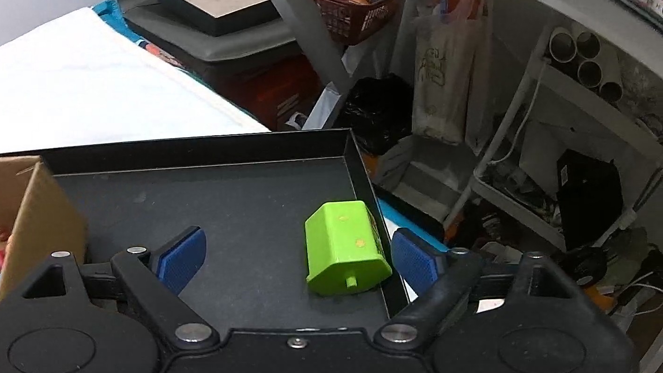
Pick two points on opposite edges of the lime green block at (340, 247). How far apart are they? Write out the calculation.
Physical span ≈ 4.8 cm
Edge pixels: (306, 253), (379, 241)
Apparent span = √((379 − 306)² + (253 − 241)²) = 74 px
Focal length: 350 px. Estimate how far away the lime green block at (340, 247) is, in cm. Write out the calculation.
Depth = focal length × physical span / apparent span = 350 × 4.8 / 74 = 22.7 cm
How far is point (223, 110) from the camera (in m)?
0.365
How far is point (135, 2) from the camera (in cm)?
70.5
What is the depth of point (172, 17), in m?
0.614
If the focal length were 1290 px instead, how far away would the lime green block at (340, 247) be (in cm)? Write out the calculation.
Depth = focal length × physical span / apparent span = 1290 × 4.8 / 74 = 83.7 cm
